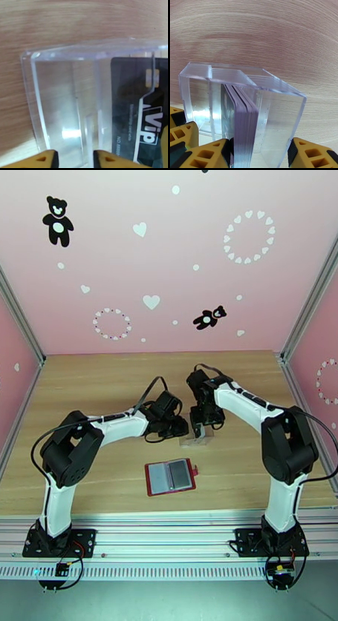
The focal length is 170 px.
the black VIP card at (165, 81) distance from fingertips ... 7 cm
